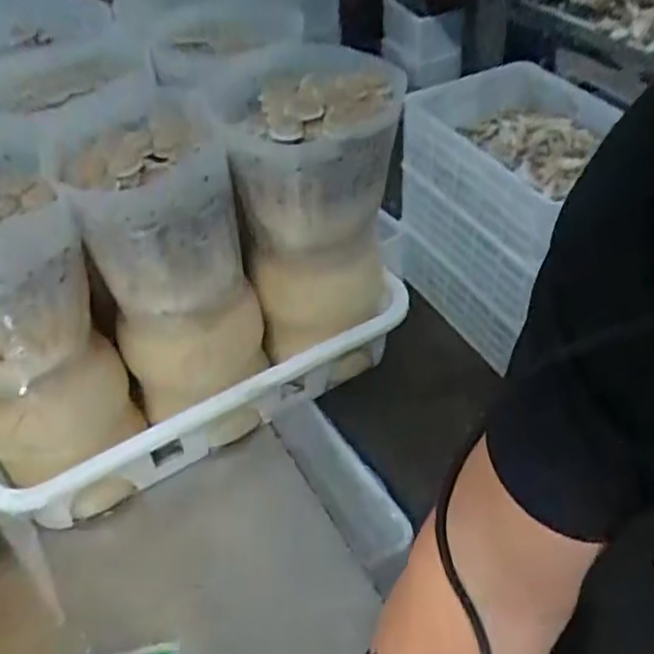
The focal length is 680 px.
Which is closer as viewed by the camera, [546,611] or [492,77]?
[546,611]

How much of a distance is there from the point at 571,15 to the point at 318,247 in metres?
1.62

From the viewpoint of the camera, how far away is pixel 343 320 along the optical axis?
2.334 feet

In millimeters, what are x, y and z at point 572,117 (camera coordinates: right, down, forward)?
(731, -624, 2033)

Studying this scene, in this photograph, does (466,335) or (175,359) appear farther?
(466,335)

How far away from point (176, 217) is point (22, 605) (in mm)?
367

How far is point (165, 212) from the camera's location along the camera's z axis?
485mm

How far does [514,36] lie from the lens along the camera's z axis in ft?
8.74

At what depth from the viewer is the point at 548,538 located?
0.31m

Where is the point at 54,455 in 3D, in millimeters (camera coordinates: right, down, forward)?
(-228, 107, 571)

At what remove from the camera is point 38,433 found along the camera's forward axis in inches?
21.91

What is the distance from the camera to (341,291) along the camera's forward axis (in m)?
0.69

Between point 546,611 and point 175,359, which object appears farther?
point 175,359

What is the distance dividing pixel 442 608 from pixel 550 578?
0.06 m

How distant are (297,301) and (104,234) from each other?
226 millimetres

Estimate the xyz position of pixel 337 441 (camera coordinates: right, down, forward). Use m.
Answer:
(0.019, 0.219, 1.302)

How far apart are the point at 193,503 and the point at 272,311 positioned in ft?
0.70

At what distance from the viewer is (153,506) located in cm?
67.4

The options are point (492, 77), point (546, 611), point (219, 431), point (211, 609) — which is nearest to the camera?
point (546, 611)

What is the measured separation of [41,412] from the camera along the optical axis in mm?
550

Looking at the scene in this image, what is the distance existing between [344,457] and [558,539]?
993 mm

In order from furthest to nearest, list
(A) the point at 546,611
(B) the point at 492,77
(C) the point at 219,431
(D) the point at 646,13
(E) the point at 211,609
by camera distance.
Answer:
1. (B) the point at 492,77
2. (D) the point at 646,13
3. (C) the point at 219,431
4. (E) the point at 211,609
5. (A) the point at 546,611

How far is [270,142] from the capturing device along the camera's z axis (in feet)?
1.74
